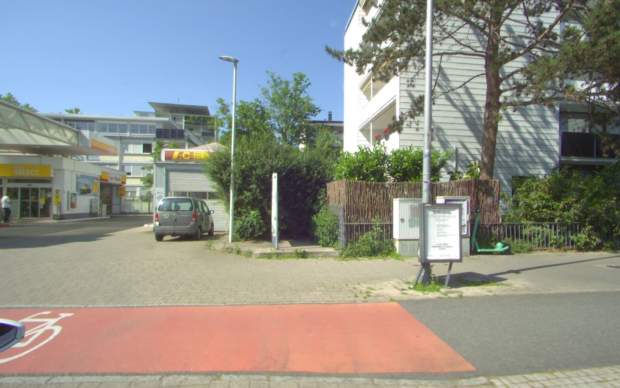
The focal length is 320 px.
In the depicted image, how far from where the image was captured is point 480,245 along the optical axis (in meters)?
8.43

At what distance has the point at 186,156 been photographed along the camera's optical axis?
64.9 feet

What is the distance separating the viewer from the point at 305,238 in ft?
35.3

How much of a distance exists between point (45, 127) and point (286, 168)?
1716 cm

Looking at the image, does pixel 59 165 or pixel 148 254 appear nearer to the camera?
pixel 148 254

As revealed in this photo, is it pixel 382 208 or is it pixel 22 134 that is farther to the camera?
pixel 22 134

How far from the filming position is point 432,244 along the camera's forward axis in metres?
5.23

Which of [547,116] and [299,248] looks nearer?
[299,248]

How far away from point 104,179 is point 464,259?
31142 mm

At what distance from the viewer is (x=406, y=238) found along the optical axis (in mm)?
7931

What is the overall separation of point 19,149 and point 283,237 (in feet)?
88.0

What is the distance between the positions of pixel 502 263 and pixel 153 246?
32.2 feet

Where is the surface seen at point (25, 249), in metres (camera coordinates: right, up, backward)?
(-7.72, -1.45, -8.88)

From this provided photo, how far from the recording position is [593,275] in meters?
6.28

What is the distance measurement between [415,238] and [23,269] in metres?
8.27

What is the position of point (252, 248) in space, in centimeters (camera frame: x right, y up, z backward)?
(-149, -137, -850)

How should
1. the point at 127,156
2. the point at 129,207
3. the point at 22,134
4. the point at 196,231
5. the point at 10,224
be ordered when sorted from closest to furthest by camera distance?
the point at 196,231 < the point at 10,224 < the point at 22,134 < the point at 129,207 < the point at 127,156

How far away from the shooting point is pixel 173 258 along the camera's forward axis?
25.5 ft

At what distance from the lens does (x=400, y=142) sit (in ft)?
47.4

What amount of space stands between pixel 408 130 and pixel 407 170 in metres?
6.04

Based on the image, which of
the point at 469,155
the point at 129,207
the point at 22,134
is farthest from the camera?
the point at 129,207

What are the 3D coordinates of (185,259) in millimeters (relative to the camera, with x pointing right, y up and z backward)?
(-2880, -1461, -7525)

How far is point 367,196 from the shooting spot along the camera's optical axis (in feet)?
27.3
